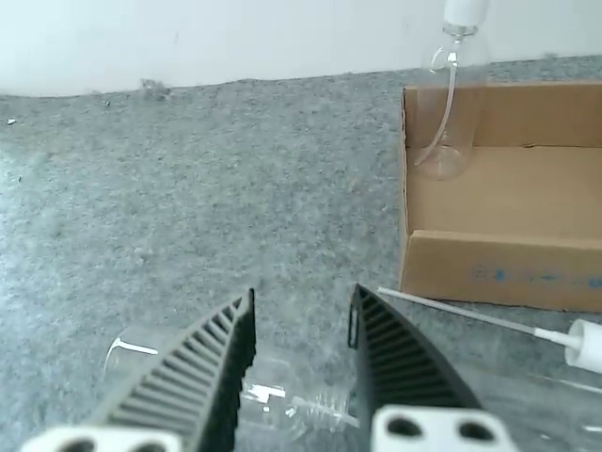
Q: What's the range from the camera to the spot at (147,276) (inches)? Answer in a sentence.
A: The spot at (147,276) has a depth from the camera of 11.3 in.
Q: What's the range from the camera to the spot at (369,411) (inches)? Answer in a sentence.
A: The spot at (369,411) has a depth from the camera of 3.1 in.
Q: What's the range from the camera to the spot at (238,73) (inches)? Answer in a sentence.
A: The spot at (238,73) has a depth from the camera of 18.2 in.
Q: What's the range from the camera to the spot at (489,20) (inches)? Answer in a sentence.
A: The spot at (489,20) has a depth from the camera of 16.1 in.
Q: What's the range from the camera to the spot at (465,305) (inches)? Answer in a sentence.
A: The spot at (465,305) has a depth from the camera of 9.6 in.
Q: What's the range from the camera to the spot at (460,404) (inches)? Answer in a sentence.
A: The spot at (460,404) has a depth from the camera of 3.0 in.
